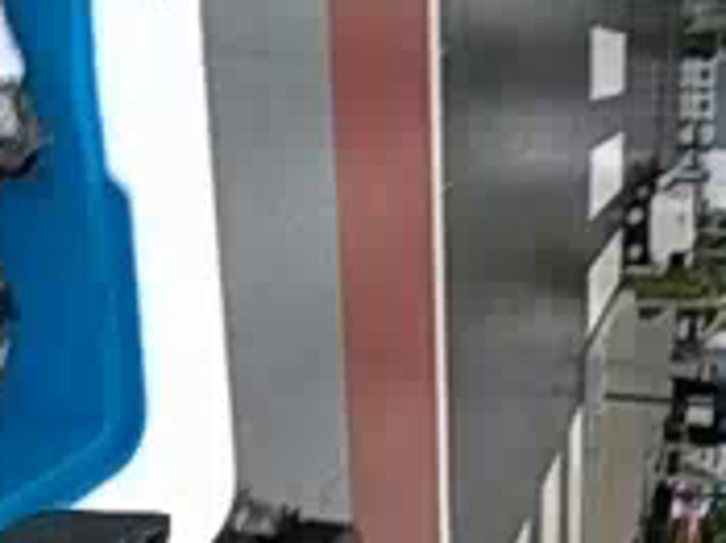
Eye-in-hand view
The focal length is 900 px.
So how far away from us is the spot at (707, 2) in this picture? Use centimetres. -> About 1254.8 centimetres
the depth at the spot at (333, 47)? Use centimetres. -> About 260.7 centimetres
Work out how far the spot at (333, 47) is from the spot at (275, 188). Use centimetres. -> About 59.0 centimetres
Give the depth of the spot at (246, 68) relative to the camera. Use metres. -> About 2.072 metres
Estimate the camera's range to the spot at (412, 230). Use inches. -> About 127.5 inches
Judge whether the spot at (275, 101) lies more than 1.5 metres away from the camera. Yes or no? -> Yes
